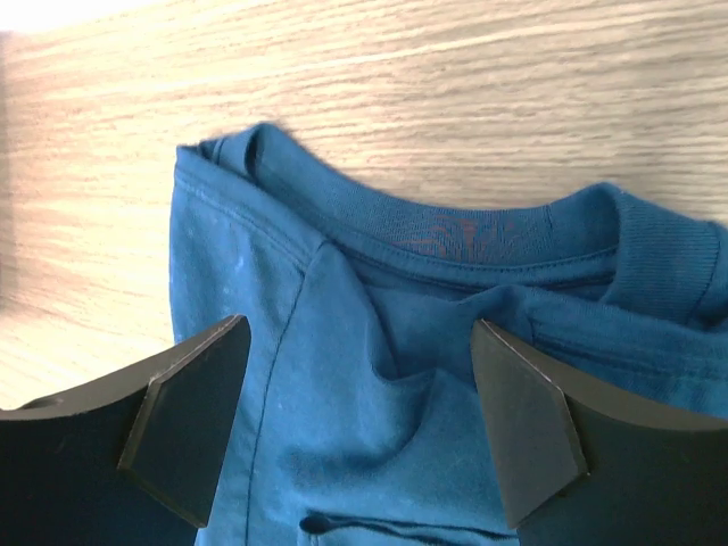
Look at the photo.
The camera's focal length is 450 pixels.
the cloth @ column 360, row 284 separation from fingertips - 2 centimetres.
